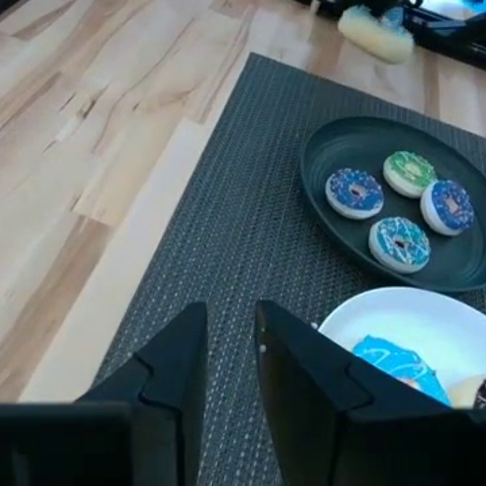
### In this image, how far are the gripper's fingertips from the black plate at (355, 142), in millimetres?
approx. 365 mm

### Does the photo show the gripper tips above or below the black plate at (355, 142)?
below

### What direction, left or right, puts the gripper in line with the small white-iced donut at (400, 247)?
right

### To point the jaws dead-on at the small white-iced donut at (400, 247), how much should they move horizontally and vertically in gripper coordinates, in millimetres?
right by 153 mm, down by 63 mm

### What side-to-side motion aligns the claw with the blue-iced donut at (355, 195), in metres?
right by 0.125 m

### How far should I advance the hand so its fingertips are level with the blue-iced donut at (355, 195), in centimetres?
approx. 26.5 cm

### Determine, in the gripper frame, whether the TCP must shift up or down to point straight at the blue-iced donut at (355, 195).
down

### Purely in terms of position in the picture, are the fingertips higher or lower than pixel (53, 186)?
lower

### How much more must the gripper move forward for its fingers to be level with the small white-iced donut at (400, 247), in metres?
approx. 0.231 m

